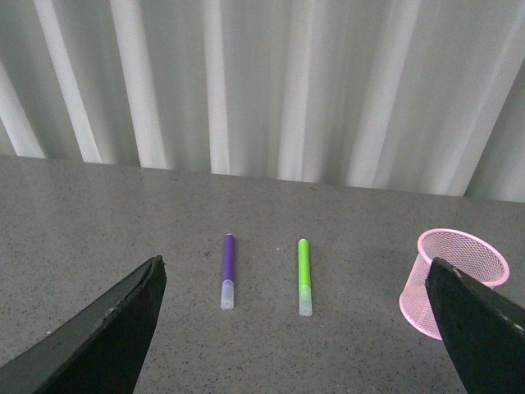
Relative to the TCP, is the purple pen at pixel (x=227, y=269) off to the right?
No
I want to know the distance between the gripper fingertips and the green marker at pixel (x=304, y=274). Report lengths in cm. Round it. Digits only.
35
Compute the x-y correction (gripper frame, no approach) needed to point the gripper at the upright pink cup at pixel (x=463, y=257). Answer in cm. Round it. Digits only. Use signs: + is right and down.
[+23, +18]
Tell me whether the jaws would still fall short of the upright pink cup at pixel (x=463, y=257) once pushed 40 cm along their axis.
No
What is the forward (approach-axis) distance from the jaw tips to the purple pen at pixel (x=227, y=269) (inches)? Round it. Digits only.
10
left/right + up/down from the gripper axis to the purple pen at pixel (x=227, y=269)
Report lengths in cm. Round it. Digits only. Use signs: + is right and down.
[-6, +23]
